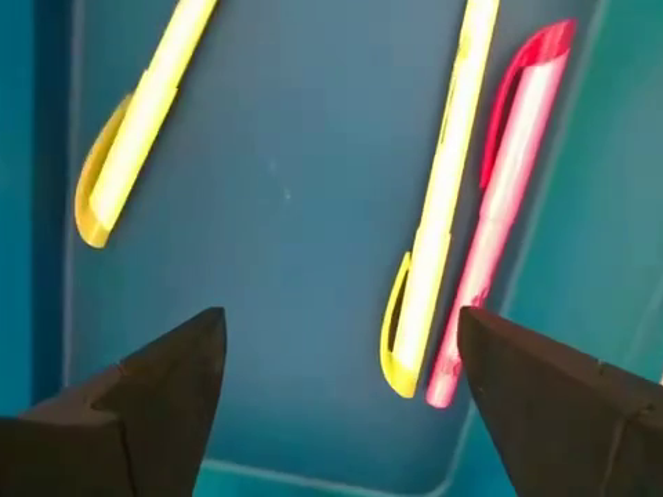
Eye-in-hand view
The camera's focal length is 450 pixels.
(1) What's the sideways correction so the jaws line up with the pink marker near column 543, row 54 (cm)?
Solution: Maybe 6.3 cm right.
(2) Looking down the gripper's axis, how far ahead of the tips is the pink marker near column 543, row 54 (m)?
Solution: The pink marker near column 543, row 54: 0.053 m.
